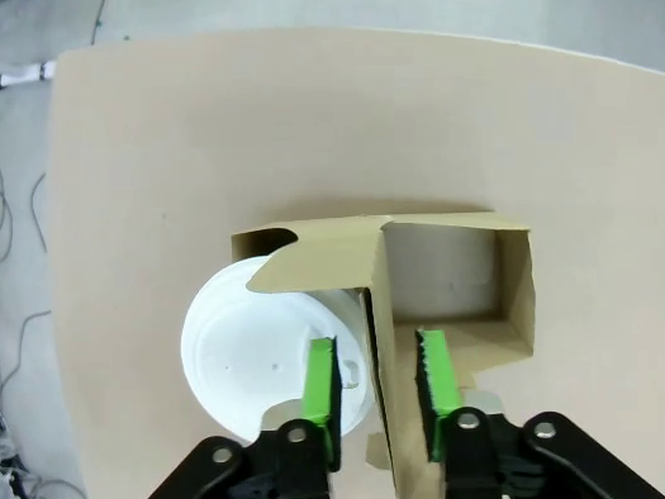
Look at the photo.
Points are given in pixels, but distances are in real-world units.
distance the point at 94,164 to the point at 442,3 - 1.054 m.
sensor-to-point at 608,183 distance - 0.327 m.
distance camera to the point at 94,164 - 0.369 m.
